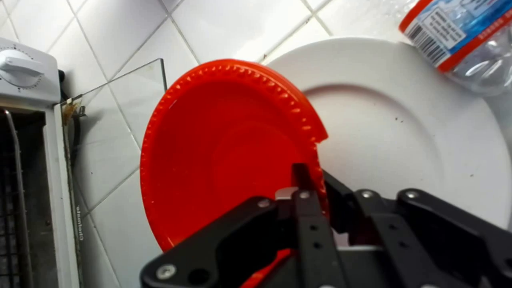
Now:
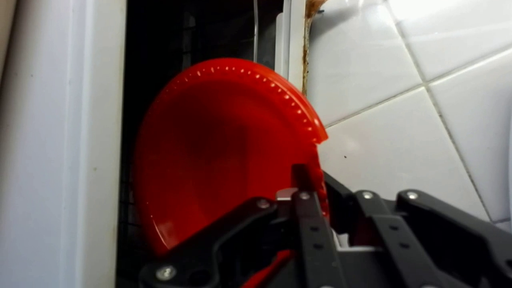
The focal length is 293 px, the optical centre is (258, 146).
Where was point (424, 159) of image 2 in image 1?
hidden
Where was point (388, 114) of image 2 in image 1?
[131, 186]
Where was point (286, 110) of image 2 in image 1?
moved
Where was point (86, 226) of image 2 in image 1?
out of view
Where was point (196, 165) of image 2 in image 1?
out of view
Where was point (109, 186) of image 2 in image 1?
out of view
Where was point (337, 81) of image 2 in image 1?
[102, 165]
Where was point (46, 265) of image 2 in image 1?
out of view
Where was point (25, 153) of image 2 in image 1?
out of view
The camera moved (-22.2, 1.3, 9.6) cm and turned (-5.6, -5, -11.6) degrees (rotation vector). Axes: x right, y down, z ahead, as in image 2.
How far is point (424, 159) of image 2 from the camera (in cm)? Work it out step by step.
Same point in image 1: hidden, so can't triangulate
Depth ≈ 23.0 cm
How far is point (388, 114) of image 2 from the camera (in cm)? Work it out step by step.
Same point in image 1: (131, 186)
Lens distortion: small
With the camera's turn undone = (131, 186) rotated by (5.6, 5, 11.6) degrees = (158, 134)
Shift in x = 158 - 388 = -230 px
Pixels from centre = 158 - 258 = -100 px
Depth = (focal length * move right - pixels from centre * move ahead) / shift = (293 * (-22.2) - (-100) * 9.6) / (-230) = (-6504.6 - (-960)) / (-230) = -5544.6 / (-230) = 24.1 cm
